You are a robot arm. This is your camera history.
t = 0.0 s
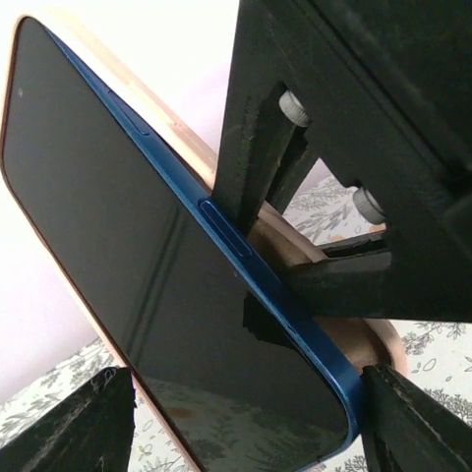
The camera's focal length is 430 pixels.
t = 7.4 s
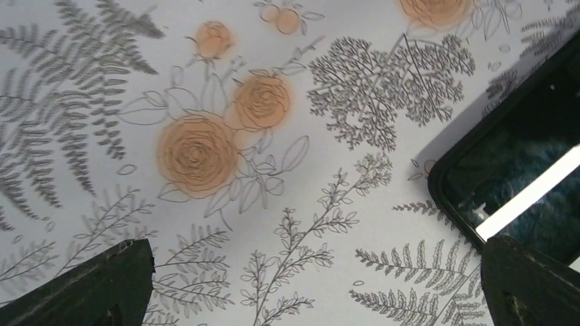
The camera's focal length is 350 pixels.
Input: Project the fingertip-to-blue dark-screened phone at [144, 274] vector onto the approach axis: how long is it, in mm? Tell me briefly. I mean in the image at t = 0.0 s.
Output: Looks like 33 millimetres.
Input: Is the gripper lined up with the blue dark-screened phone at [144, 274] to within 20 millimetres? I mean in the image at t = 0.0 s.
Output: nope
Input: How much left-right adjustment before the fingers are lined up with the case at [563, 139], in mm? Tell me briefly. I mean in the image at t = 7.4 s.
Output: Close to 121 millimetres to the right.
